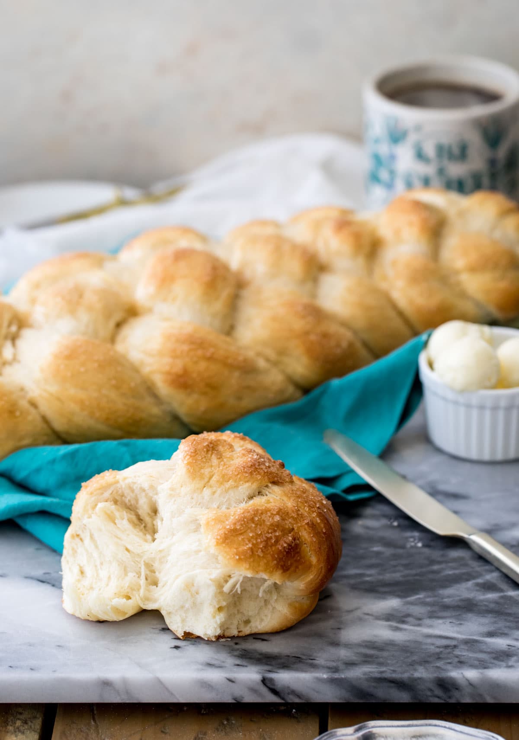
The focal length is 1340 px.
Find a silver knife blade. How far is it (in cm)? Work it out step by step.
Position in the image: (398, 488)
Endpoints: (325, 433), (464, 537)
Span in pixels = sqrt((464 - 325)^2 + (537 - 433)^2) = 174 px
Real span ≈ 7.5 cm
Distance = focal length * real span / span in pixels = 1340 * 7.5 / 174 = 57.8 cm
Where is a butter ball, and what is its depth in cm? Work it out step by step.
Position in the image: (468, 365)
Endpoints: (434, 365), (498, 365)
Span in pixels = 498 - 434 = 64 px
Real span ≈ 2.9 cm
Distance = focal length * real span / span in pixels = 1340 * 2.9 / 64 = 60.7 cm
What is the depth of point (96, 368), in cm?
59.0
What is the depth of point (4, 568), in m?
0.547
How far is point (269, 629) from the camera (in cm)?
50.9
